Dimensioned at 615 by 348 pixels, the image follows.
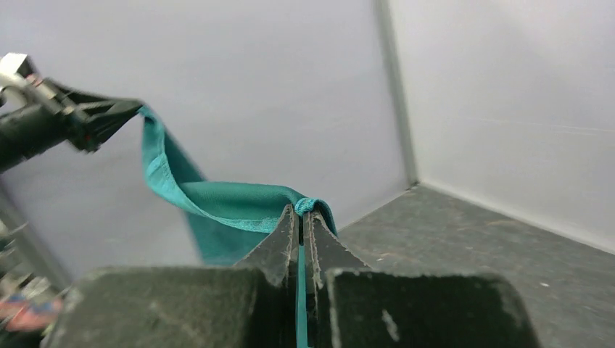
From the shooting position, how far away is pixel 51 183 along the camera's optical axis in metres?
0.665

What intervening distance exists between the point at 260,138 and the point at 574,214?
29.14 inches

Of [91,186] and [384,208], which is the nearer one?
[91,186]

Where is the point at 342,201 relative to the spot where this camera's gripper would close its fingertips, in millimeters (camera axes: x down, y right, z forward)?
(70, 121, 870)

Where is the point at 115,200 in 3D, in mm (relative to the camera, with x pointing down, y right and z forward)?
(59, -446, 730)

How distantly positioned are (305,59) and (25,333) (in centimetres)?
77.8

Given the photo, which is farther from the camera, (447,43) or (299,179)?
(299,179)

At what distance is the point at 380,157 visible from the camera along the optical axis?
1041 millimetres

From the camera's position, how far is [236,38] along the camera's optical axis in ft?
2.479

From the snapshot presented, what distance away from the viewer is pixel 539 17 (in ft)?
1.895

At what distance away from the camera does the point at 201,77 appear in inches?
29.35

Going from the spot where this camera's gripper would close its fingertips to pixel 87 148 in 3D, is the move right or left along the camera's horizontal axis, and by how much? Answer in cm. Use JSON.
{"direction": "left", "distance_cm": 29.9}

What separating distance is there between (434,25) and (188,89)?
62.8 centimetres

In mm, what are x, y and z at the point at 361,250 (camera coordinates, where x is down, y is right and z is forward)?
(195, 144, 812)

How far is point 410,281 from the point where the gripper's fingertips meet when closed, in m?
0.117

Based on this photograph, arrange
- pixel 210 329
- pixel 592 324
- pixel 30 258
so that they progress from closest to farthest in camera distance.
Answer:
pixel 210 329
pixel 592 324
pixel 30 258

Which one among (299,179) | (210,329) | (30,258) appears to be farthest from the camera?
(299,179)

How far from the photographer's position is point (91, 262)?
2.434 feet

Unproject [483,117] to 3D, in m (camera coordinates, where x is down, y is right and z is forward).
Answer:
(-0.141, 0.435, 0.765)

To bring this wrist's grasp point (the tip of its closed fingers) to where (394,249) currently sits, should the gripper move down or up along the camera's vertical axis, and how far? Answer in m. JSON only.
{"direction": "down", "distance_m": 0.167}

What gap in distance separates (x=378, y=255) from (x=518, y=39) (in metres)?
0.554

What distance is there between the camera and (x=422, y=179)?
1059 mm

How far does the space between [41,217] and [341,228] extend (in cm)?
72.5

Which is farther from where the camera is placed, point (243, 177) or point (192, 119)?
point (243, 177)

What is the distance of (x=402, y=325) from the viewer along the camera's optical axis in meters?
0.031

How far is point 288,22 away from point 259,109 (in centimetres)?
23.0

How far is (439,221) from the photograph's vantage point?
2.705 feet
